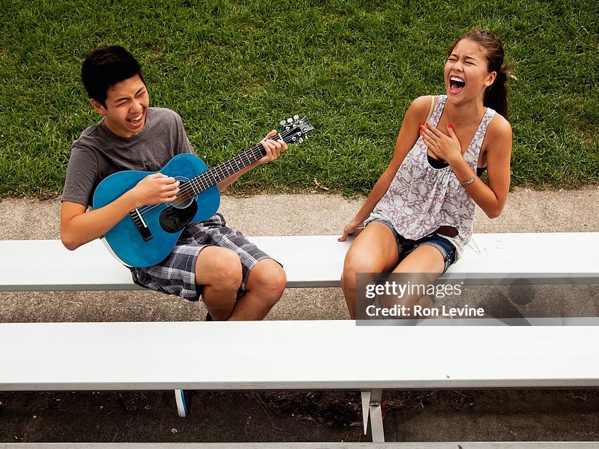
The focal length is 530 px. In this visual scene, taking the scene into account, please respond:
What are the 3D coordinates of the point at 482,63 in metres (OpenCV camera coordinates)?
(0.76, -0.67, 2.23)

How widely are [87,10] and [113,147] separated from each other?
3.41m

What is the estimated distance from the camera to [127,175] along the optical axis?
222 centimetres

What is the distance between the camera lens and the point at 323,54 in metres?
4.71

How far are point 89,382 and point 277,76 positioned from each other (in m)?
3.19

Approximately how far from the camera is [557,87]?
178 inches

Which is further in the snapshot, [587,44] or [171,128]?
[587,44]

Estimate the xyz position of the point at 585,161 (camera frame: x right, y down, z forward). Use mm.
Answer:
(2122, -467, 3994)

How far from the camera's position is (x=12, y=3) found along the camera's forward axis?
5.00 metres

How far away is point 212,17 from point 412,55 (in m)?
1.88

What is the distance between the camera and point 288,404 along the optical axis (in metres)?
2.73

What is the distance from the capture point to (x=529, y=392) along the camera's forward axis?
9.31 ft

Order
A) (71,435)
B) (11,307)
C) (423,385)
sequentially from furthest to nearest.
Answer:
(11,307) > (71,435) > (423,385)

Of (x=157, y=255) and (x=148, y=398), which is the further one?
(x=148, y=398)

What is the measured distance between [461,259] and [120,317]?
193 centimetres

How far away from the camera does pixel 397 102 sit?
432 centimetres

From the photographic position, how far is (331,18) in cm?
499

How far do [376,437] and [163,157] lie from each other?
157cm

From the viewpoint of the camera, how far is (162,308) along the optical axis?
122 inches

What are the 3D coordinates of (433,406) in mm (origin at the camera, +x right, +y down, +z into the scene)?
(687, 936, 2751)

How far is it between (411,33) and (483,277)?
9.82 ft

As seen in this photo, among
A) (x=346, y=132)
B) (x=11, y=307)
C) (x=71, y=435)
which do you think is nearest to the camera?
(x=71, y=435)
